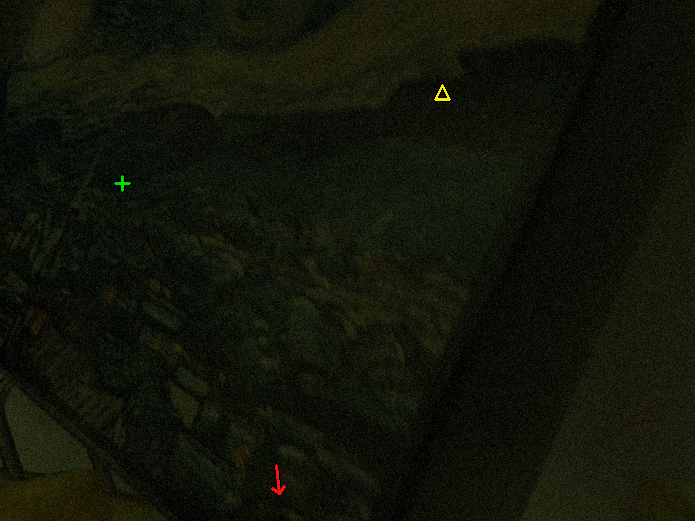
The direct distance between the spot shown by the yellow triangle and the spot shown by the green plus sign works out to 0.08 m.
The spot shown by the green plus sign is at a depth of 0.13 m.
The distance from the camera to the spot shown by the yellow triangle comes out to 0.10 m.
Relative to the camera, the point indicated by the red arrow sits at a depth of 0.08 m.
